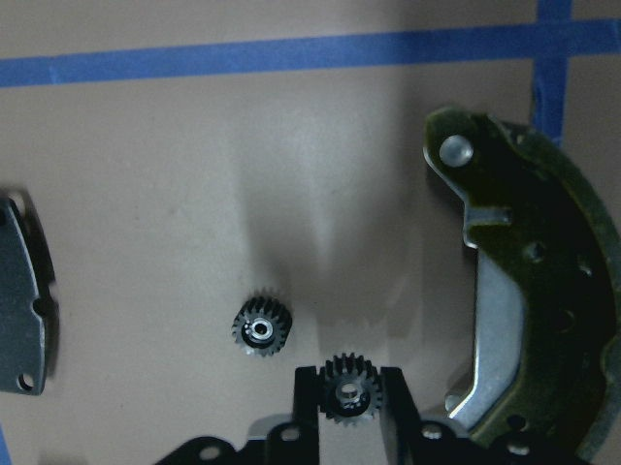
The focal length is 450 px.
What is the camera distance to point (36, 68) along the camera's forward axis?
0.163 meters

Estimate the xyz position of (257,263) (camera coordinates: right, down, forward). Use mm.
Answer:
(-22, 12, 175)

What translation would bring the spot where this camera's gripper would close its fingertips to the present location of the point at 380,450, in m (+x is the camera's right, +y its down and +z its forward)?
(0.017, 0.035, 0.032)

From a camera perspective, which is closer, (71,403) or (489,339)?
(489,339)

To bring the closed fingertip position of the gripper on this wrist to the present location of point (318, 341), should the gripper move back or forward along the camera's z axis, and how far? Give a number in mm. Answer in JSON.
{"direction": "forward", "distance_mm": 21}

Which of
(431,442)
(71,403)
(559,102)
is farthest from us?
(71,403)

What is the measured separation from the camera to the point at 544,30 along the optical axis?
5.50 inches

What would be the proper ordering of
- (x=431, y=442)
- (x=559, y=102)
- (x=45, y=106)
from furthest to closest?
1. (x=45, y=106)
2. (x=559, y=102)
3. (x=431, y=442)

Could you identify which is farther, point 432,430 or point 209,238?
point 209,238

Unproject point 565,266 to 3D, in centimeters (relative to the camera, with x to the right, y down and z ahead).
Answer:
(7.8, 1.0, 13.9)

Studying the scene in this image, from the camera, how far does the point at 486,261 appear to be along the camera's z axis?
0.148m

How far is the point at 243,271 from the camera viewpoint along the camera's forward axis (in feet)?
0.579

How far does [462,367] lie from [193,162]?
0.425ft

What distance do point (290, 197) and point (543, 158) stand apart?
0.083m

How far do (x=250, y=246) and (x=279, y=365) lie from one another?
0.053 m

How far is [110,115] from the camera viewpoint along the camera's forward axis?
0.164 meters

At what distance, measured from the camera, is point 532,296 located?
0.147m

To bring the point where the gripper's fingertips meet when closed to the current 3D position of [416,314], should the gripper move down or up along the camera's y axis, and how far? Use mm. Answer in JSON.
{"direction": "up", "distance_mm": 27}

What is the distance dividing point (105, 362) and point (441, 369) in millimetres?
144

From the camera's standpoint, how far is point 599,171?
15.0 centimetres

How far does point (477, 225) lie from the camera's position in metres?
0.143

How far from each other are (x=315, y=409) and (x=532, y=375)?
0.259ft

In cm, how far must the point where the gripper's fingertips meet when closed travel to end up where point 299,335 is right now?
3.2

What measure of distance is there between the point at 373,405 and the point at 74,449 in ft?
0.521

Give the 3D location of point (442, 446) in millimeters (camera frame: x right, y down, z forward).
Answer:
(31, 51, 107)

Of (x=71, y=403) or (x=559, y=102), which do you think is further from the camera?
(x=71, y=403)

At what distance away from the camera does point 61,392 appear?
20.6 centimetres
